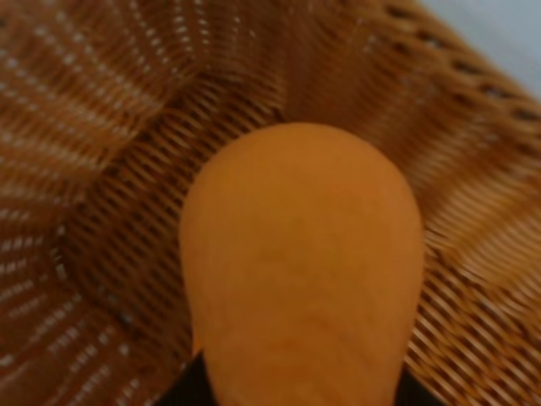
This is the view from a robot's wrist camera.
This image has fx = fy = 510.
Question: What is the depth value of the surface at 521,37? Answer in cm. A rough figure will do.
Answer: Approx. 24 cm

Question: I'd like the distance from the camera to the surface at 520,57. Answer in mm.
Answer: Approx. 245 mm

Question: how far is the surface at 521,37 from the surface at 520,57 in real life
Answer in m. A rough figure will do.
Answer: Approx. 0.01 m

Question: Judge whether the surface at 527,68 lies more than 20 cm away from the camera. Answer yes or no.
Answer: Yes

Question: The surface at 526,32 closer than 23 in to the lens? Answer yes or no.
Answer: Yes

